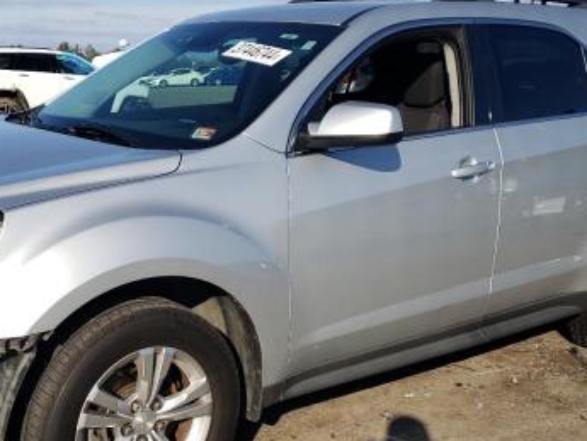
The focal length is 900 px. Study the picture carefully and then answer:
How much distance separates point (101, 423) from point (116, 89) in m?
1.79

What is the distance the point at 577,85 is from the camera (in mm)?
4704

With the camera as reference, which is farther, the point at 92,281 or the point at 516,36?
the point at 516,36

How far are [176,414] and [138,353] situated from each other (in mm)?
320

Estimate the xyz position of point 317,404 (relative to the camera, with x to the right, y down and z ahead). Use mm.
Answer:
(116, 902, 4389)

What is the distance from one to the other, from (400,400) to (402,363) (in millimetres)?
503

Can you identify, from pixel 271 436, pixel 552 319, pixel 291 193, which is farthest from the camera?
pixel 552 319

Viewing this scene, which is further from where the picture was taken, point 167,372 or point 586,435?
point 586,435

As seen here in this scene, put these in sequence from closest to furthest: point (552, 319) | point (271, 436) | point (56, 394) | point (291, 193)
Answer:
point (56, 394) → point (291, 193) → point (271, 436) → point (552, 319)

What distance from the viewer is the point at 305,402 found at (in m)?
4.41

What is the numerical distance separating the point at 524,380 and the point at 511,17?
6.17 feet

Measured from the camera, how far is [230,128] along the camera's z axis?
3.46 meters

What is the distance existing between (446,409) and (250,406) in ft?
4.31

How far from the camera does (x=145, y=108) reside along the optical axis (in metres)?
3.94

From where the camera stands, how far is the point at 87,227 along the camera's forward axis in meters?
2.92

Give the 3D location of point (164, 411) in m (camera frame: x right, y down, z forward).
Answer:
(-0.46, 0.68, 3.18)

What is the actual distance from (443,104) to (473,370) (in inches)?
61.7

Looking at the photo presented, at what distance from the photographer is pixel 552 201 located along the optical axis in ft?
14.5

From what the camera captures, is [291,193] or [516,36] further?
[516,36]

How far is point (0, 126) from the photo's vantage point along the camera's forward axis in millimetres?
3969

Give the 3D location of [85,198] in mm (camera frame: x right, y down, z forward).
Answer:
(-695, -74, 2979)

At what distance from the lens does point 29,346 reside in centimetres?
279

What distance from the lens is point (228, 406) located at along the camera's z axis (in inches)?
132
